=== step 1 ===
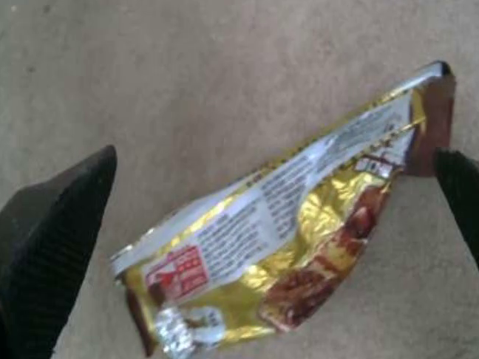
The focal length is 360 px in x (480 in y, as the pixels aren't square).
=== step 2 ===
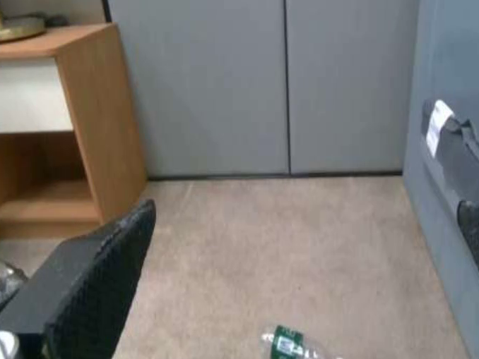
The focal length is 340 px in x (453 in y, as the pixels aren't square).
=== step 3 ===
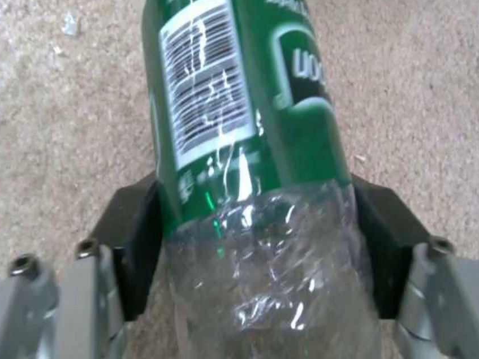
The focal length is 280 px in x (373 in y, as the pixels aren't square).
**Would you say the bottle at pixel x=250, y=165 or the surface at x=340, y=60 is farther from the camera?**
the surface at x=340, y=60

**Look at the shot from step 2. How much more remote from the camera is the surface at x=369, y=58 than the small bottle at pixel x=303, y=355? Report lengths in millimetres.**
473 mm

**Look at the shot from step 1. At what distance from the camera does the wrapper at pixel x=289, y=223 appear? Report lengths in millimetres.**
212 mm

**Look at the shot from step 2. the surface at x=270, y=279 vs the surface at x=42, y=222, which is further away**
the surface at x=42, y=222

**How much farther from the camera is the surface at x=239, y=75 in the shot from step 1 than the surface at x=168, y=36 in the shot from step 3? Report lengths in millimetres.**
132 mm

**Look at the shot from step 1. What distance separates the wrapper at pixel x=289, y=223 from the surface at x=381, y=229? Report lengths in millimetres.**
54 mm

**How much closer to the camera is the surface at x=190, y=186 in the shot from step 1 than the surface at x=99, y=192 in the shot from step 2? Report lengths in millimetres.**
902 mm

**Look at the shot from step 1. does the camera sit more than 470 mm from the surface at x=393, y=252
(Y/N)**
N

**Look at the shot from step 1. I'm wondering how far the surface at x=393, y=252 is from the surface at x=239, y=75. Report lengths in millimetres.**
124 mm

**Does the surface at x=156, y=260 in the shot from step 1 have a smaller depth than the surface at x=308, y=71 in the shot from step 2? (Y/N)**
Y

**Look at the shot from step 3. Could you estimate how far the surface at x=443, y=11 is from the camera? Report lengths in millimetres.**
190 mm

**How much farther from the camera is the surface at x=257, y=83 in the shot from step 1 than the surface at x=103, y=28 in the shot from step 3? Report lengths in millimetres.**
85 mm

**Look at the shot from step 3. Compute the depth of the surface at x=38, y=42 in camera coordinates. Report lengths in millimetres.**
136 mm

